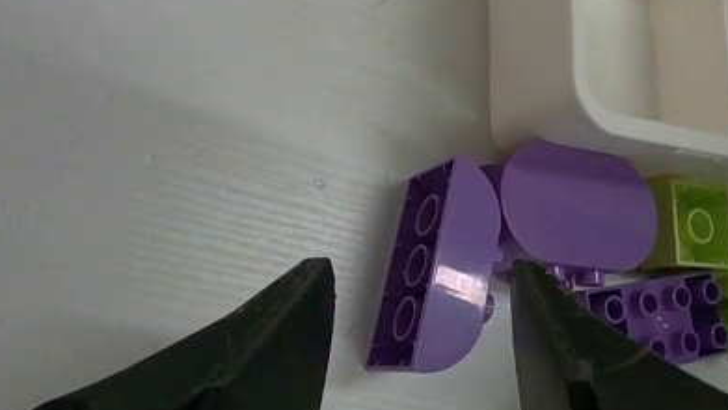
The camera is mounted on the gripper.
Question: Compute the distance along the gripper's forward axis from the finger tips to the purple lego near (438,304). In cm, please. Just the number.
Answer: 2

Question: Figure out the distance from the fingertips to the white three-compartment tray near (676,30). In cm, please. Just the number.
Answer: 19

